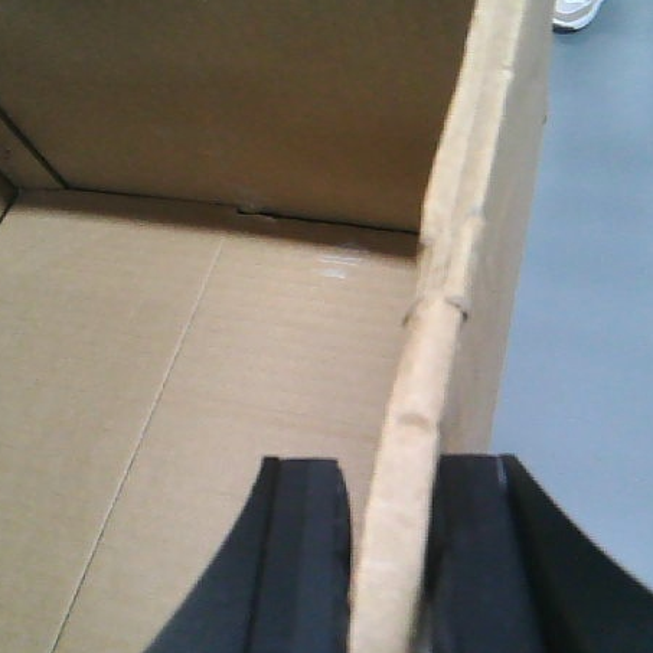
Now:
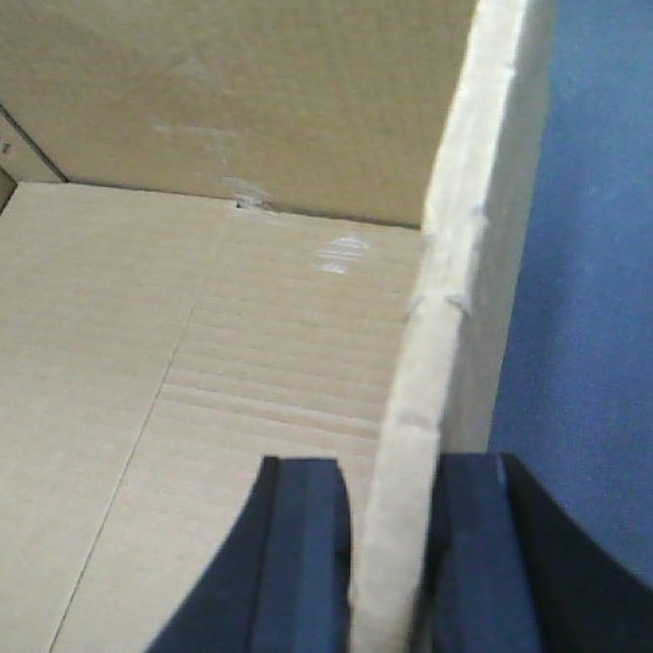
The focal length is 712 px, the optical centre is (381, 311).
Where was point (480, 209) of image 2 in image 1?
[479, 211]
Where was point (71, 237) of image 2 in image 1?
[71, 241]
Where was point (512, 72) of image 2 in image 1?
[511, 75]
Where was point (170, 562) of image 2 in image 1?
[171, 566]
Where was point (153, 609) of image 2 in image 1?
[154, 612]
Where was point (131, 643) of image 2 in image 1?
[133, 646]
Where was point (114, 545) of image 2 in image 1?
[115, 549]
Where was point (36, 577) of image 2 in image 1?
[38, 581]
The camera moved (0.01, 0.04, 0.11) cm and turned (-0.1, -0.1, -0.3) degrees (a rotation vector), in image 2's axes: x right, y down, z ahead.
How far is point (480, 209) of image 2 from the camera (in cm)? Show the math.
Match in image 1: (479, 211)
Lens distortion: small
Corrected for the turn = (479, 211) rotated by (0.1, 0.1, 0.3) degrees = (481, 210)
Shift in x = 481 − 480 = 1 px, too small to triangulate
Depth ≈ 9.9 cm
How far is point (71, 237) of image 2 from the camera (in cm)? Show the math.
Match in image 1: (71, 241)
Lens distortion: small
Corrected for the turn = (71, 241) rotated by (0.1, 0.1, 0.3) degrees = (73, 238)
Shift in x = 73 − 71 = 2 px, too small to triangulate
Depth ≈ 37.8 cm
